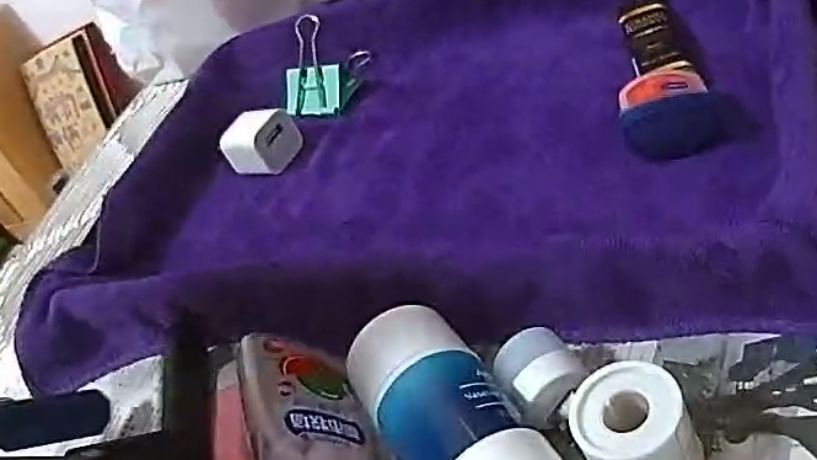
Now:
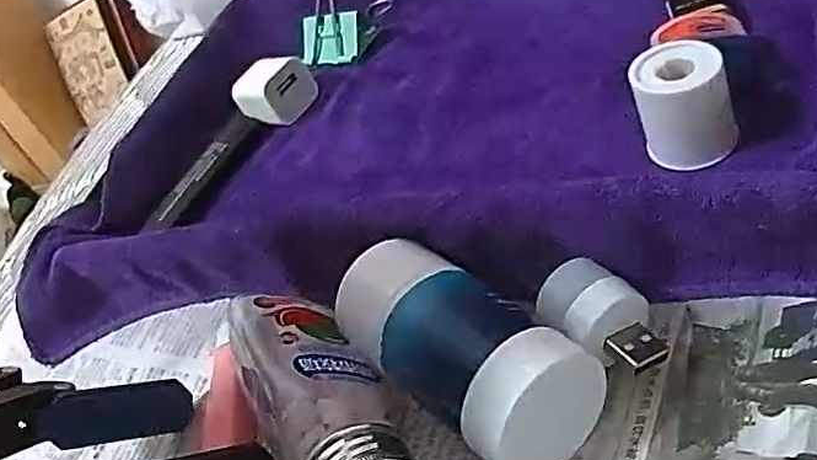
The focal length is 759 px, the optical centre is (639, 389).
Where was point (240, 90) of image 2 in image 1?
[228, 140]
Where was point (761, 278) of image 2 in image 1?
[725, 318]
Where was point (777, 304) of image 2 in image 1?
[739, 341]
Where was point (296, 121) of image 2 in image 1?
[284, 170]
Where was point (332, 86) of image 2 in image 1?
[316, 137]
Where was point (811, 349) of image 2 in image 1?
[771, 382]
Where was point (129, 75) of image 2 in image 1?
[106, 118]
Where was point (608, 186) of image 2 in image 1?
[587, 239]
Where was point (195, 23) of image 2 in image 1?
[177, 69]
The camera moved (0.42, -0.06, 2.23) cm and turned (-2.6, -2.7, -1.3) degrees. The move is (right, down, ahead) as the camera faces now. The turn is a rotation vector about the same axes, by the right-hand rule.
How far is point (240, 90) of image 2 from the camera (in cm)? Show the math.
In image 1: (228, 140)
Lens distortion: too large to triangulate
Depth ≈ 29.9 cm
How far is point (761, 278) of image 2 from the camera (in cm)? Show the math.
In image 1: (725, 318)
Lens distortion: small
With the camera's turn undone = (725, 318) rotated by (2.6, 2.7, 1.3) degrees = (764, 285)
Shift in y = 285 - 278 = 7 px, too small to triangulate
Depth ≈ 19.8 cm
